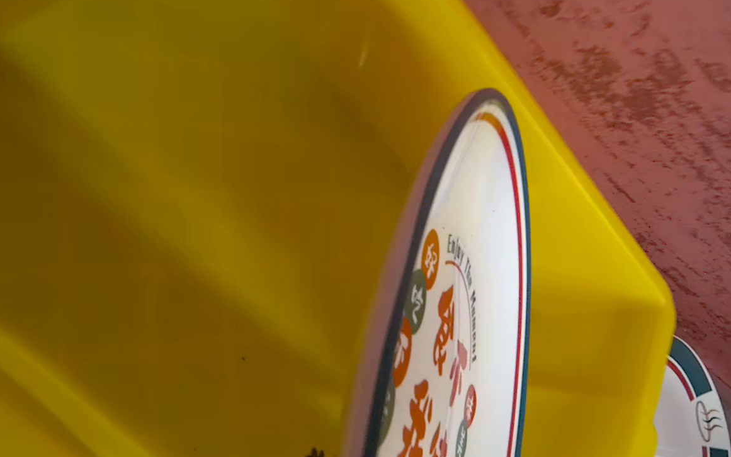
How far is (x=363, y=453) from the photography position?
65 mm

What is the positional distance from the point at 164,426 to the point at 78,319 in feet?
0.196

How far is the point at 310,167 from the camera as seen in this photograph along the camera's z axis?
0.841 ft

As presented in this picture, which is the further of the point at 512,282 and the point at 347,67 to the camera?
the point at 347,67

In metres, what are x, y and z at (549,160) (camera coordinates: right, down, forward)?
(0.095, -0.033, 0.229)

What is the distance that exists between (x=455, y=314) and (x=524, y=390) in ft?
0.268

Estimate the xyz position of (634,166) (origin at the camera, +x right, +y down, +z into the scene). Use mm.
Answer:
(184, -40, 308)

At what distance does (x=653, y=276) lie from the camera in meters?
0.259

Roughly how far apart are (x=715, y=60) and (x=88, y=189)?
1.046 feet

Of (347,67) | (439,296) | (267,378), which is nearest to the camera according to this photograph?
(439,296)

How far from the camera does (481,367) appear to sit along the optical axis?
21.1 cm

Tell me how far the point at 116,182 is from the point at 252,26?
12.0 cm

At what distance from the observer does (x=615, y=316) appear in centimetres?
26.6

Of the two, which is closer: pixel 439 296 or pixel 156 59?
pixel 439 296

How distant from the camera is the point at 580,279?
0.263 m

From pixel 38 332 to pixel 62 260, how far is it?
1.18 inches

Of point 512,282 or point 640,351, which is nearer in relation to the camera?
point 512,282

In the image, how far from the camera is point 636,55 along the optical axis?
244mm

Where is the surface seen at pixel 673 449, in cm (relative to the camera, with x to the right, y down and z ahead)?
(28.2, 19.1, 40.9)

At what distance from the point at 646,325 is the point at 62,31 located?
34.7 cm

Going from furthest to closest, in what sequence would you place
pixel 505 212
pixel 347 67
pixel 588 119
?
pixel 588 119, pixel 347 67, pixel 505 212

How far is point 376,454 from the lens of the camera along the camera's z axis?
6.7cm

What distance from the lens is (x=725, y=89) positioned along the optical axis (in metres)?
0.243
